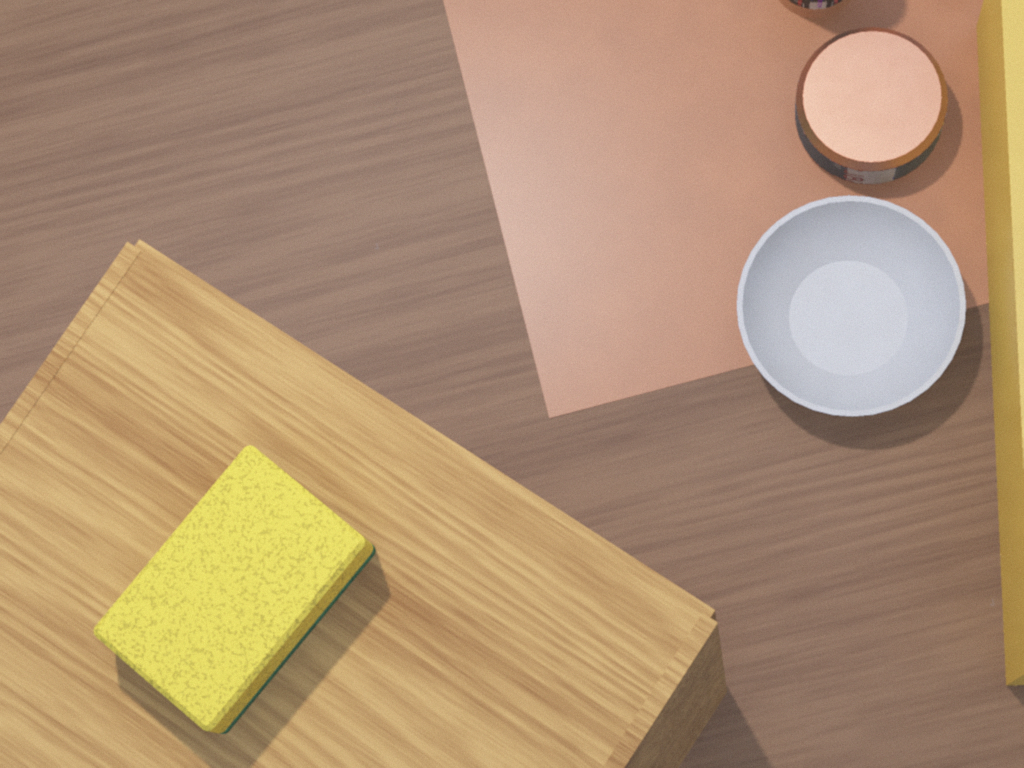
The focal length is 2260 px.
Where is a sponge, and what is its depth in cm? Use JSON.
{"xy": [234, 591], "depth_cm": 84.9}
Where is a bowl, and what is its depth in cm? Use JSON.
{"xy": [851, 305], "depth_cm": 127.9}
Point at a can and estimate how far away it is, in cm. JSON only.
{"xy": [870, 105], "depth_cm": 126.9}
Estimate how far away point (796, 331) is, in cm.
127.9
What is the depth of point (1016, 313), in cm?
115.2
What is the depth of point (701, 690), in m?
1.02
